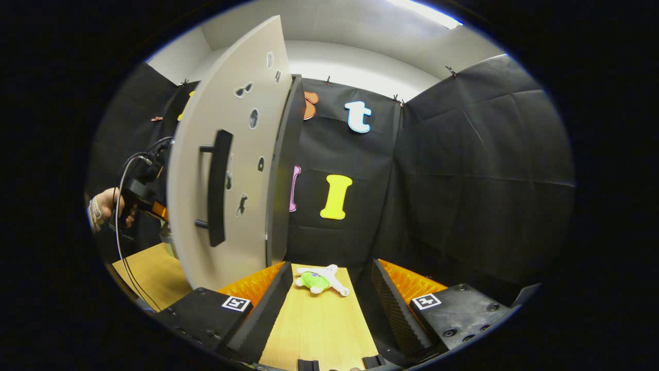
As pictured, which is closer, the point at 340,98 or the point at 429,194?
the point at 429,194

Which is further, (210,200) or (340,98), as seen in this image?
(340,98)

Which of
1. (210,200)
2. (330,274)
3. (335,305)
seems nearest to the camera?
(210,200)

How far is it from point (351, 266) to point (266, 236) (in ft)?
3.056

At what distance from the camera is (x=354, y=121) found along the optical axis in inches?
39.67

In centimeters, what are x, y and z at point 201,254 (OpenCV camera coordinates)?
(-16.4, 9.4, 14.5)

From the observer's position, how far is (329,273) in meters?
0.662

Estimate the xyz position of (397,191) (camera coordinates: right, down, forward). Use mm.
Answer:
(435, 15, 1002)

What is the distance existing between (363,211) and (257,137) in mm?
930

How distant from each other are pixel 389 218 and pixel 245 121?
1.026m

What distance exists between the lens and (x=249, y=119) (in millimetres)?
250

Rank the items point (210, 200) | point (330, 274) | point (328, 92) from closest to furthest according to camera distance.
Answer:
point (210, 200) < point (330, 274) < point (328, 92)

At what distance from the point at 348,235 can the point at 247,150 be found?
0.990 metres

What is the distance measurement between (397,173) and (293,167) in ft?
2.236

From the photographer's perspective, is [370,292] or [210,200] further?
[370,292]

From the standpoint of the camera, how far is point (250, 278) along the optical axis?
0.101m

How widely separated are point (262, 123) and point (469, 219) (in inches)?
31.00

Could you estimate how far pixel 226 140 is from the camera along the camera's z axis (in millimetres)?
146

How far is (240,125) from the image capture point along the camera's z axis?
0.224m

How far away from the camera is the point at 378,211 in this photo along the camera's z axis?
112.6 cm

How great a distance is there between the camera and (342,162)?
1.031 meters

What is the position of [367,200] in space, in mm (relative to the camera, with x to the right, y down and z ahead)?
(252, 84, 1098)

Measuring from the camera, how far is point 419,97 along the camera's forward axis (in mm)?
839
